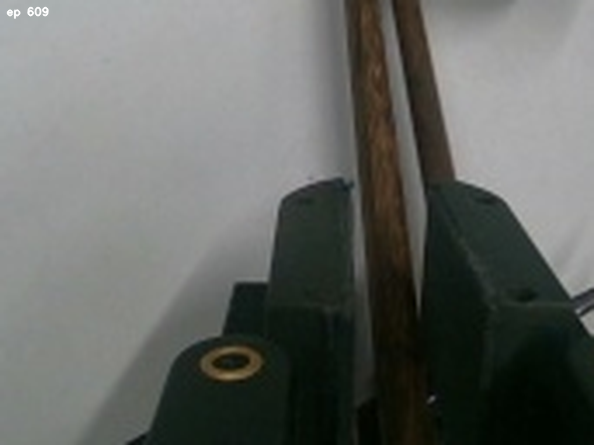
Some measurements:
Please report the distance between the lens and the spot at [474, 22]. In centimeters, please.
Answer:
~15.3 cm.
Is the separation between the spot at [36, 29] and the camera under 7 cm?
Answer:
No.
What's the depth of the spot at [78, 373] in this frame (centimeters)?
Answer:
~11.1 cm.
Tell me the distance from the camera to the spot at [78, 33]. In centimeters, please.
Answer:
~14.0 cm.
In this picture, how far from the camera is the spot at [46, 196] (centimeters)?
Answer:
~12.3 cm.
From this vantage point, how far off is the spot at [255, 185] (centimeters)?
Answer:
~12.9 cm.
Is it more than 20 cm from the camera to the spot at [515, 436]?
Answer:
No.
